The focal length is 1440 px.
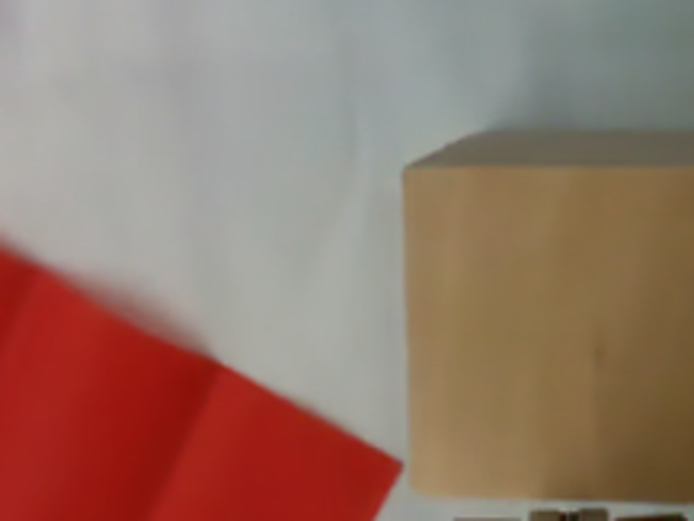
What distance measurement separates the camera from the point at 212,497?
13.34 inches

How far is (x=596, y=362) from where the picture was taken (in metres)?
0.252

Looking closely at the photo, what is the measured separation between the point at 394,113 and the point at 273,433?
0.077m

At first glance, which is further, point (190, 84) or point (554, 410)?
point (190, 84)

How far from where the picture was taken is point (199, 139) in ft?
1.063

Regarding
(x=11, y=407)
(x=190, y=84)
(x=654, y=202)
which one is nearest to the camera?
(x=654, y=202)

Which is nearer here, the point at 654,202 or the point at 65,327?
the point at 654,202

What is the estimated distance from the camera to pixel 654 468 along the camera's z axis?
25.3cm

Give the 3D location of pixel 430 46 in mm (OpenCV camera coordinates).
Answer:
(17, -45, 306)

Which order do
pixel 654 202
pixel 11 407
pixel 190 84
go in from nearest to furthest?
1. pixel 654 202
2. pixel 190 84
3. pixel 11 407

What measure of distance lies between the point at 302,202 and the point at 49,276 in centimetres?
6.0

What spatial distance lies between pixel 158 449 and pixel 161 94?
80 millimetres

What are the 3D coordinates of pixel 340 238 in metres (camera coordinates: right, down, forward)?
(-0.001, -0.005, 0.320)

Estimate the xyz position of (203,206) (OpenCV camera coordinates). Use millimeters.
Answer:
(-31, -12, 327)

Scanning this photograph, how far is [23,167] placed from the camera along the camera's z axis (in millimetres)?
336

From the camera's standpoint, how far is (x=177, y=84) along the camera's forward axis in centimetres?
32.3

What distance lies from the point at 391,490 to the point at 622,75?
106mm

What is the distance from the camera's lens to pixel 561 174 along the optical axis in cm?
24.8

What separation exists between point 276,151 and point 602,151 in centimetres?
8.3

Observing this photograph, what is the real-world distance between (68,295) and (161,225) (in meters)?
0.027

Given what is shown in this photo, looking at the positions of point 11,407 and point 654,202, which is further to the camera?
point 11,407

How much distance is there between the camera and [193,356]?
334 mm

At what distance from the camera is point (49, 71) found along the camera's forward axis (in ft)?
1.082
